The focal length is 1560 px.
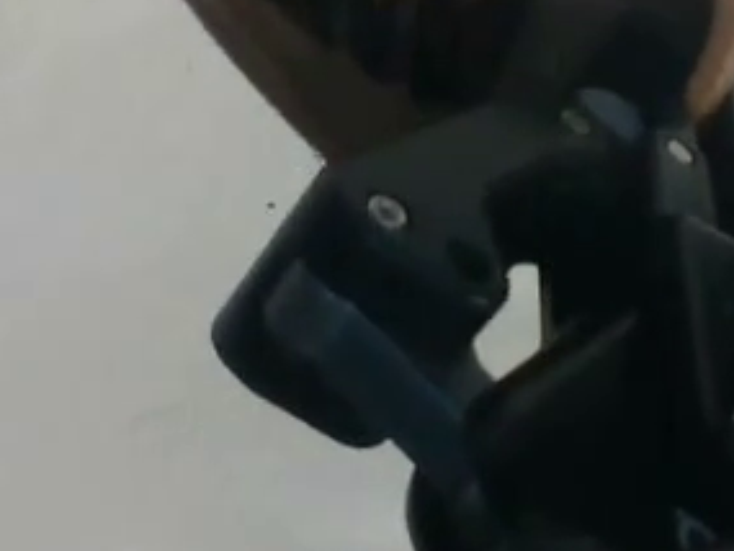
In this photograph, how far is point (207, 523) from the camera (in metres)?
0.69

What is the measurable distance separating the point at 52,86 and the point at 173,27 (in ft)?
0.13

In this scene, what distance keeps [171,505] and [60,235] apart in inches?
7.48

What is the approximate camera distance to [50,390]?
564 millimetres

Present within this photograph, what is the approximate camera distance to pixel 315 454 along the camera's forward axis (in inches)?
26.91

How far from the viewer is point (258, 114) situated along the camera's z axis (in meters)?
0.51

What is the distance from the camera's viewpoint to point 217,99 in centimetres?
49.2

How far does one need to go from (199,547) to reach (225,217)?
21.6 centimetres

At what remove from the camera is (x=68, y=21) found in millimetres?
443

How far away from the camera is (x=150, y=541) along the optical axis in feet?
2.22

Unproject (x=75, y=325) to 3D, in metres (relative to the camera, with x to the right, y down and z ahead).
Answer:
(-0.099, 0.017, 0.543)

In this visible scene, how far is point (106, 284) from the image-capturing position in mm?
535

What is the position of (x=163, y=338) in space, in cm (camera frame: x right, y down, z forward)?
(-7.4, 2.3, 57.2)

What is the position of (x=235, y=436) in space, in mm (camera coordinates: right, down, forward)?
(-54, 66, 643)

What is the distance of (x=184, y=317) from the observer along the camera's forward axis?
569mm

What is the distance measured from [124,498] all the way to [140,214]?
168 mm
